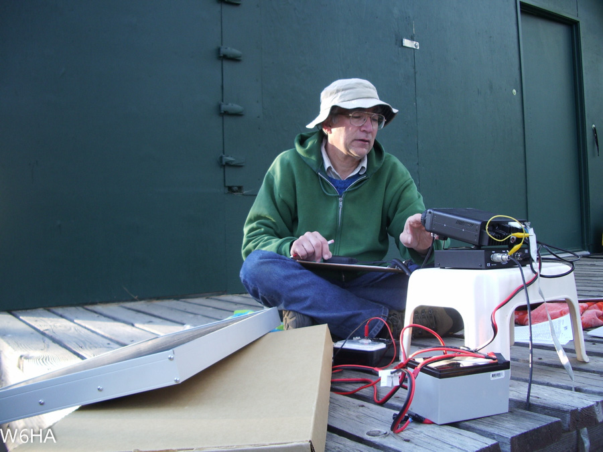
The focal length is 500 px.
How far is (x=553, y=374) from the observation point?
121cm

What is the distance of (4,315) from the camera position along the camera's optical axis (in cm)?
238

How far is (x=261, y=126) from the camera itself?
10.5 ft

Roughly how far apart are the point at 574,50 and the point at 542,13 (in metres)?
0.64

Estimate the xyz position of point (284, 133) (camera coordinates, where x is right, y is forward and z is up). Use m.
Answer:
(-0.11, 3.29, 0.61)

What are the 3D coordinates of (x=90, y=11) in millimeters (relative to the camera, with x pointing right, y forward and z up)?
(-1133, 2688, 1152)

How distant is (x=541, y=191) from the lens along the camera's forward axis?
5031 mm

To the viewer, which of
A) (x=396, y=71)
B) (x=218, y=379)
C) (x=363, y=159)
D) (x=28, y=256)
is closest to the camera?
(x=218, y=379)

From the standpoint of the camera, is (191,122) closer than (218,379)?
No

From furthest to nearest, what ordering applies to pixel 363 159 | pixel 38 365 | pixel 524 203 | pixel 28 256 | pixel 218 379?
pixel 524 203 → pixel 28 256 → pixel 363 159 → pixel 38 365 → pixel 218 379

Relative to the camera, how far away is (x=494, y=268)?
1.18m

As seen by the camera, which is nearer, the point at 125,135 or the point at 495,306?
the point at 495,306

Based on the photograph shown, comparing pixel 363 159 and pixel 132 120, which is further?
pixel 132 120

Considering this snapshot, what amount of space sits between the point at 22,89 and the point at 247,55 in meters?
1.29

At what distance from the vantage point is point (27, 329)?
2.05m

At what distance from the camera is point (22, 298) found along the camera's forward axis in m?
2.52

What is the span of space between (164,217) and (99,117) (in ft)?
2.10

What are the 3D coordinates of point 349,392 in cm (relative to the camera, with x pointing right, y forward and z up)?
(11, 114, -38)

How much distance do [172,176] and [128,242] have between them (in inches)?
17.8

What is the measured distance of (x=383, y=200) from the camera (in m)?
1.92

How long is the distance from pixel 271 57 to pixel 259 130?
0.49m

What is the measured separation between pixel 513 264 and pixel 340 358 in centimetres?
51

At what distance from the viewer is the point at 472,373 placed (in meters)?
0.89
